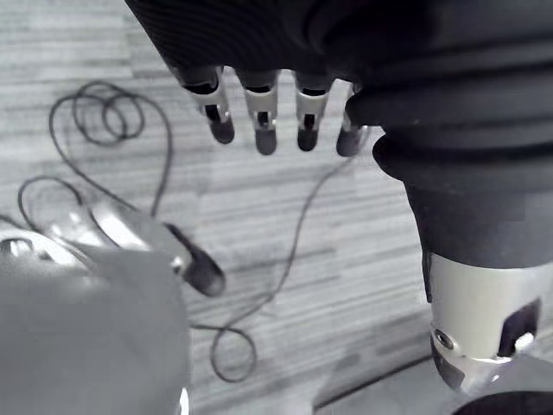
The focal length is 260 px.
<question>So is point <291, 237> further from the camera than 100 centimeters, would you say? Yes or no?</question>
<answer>no</answer>
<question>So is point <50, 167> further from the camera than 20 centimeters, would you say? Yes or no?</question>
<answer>yes</answer>
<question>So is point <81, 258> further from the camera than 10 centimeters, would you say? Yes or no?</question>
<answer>yes</answer>
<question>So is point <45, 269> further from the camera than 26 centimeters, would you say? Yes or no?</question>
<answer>no</answer>
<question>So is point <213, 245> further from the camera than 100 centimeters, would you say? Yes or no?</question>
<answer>no</answer>
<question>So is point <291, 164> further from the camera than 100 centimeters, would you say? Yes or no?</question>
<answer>no</answer>
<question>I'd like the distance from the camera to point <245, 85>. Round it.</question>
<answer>approximately 13 centimeters</answer>
